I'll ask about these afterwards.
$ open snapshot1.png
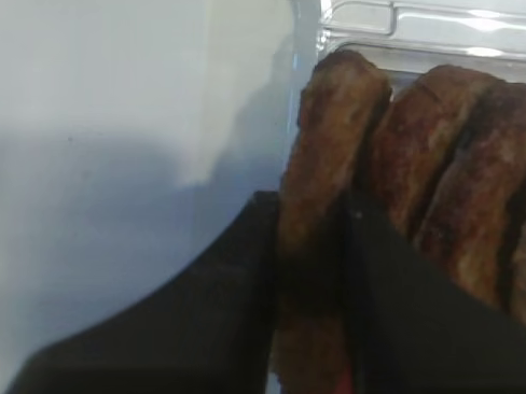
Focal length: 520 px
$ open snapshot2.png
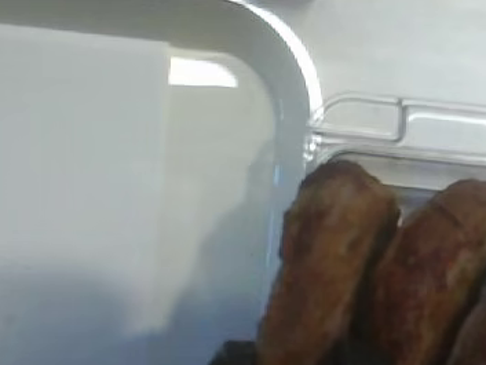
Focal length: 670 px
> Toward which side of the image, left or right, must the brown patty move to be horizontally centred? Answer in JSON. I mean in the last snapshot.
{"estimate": "left"}
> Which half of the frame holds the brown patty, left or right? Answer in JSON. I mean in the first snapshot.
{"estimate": "right"}
